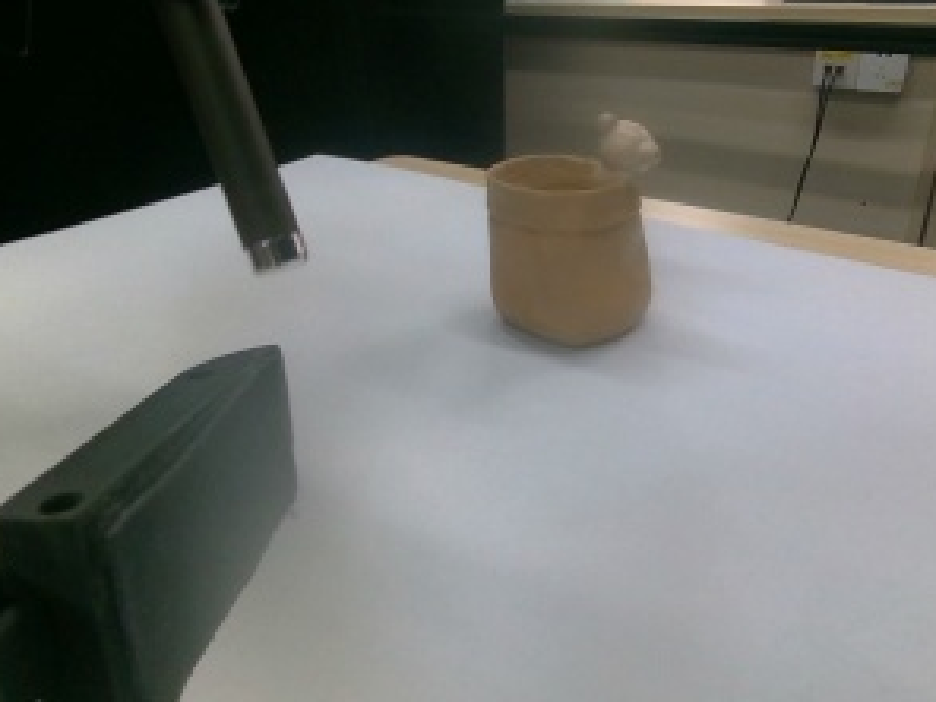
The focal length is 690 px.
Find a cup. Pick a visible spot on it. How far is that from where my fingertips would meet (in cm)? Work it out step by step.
Where the fingertips would meet: pixel (612, 374), depth ≈ 11.2 cm
Cup: pixel (570, 276), depth ≈ 32.2 cm
Ahead = object depth - fingertip depth = 32.2 - 11.2 = 21.0 cm
Right of the fingertips ≈ -0.3 cm
Down from the fingertips ≈ -3.0 cm
Straight-line distance = √(ahead² + right² + down²) = √(21.0² + (-0.3)² + (-3.0)²) = 21.2 cm
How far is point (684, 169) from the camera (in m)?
1.615
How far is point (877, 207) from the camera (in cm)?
142.4
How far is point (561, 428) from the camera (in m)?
0.283
